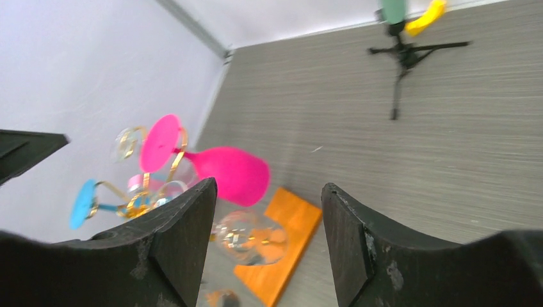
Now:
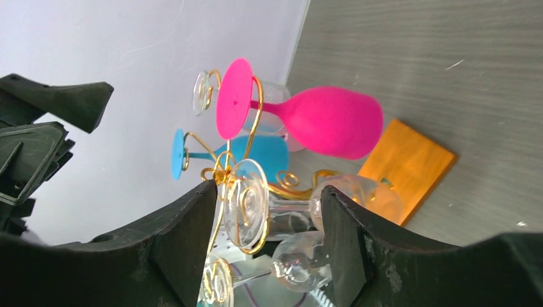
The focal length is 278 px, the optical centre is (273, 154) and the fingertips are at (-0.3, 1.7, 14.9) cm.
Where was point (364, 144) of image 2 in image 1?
[257, 190]
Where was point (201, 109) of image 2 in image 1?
[120, 158]
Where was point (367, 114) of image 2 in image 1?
[259, 168]
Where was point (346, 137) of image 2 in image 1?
[244, 185]
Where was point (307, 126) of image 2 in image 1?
[215, 172]
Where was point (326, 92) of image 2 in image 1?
[230, 150]
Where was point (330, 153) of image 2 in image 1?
[231, 197]
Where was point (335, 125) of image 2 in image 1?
[236, 173]
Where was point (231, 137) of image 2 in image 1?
[154, 171]
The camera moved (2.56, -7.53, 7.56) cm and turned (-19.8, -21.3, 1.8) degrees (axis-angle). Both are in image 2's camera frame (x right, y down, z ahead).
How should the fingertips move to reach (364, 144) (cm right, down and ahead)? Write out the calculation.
Same point in image 1: (257, 190)
Lens distortion: small
With the camera's turn undone = (257, 190) rotated by (19.8, 21.3, -1.8) degrees = (365, 90)
Shift in y = 90 - 144 = -54 px
Pixels from centre = 90 - 154 = -64 px
Depth = (focal length × move down - pixels from centre × move ahead) / shift = (278 × (-7.53) - (-64) × 7.56) / (-54) = (-2093.34 - (-483.84)) / (-54) = -1609.5 / (-54) = 29.8 cm
Right of the camera = (x - centre x) × depth / focal length = (364 - 273) × 29.8 / 278 = 9.8 cm
Down from the camera = (y - centre y) × depth / focal length = (144 - 154) × 29.8 / 278 = -1.1 cm
From the fingertips = (right, down, depth) - fingertips = (9.8, -1.1, 29.8) - (-0.3, 1.7, 14.9) = (10.1, -2.8, 14.9) cm
Between the fingers? no
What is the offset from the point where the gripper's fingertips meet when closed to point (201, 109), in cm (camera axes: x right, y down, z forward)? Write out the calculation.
Same point in image 1: (120, 158)
Lens distortion: small
With the camera's turn undone = (120, 158) rotated by (19.8, 21.3, -1.8) degrees = (231, 66)
Shift in y = 66 - 109 = -43 px
Pixels from centre = 66 - 154 = -88 px
Depth = (focal length × move down - pixels from centre × move ahead) / shift = (278 × (-7.53) - (-88) × 7.56) / (-43) = (-2093.34 - (-665.28)) / (-43) = -1428.06 / (-43) = 33.2 cm
Right of the camera = (x - centre x) × depth / focal length = (201 - 273) × 33.2 / 278 = -8.6 cm
Down from the camera = (y - centre y) × depth / focal length = (109 - 154) × 33.2 / 278 = -5.4 cm
From the fingertips = (right, down, depth) - fingertips = (-8.6, -5.4, 33.2) - (-0.3, 1.7, 14.9) = (-8.3, -7.1, 18.3) cm
Between the fingers? no
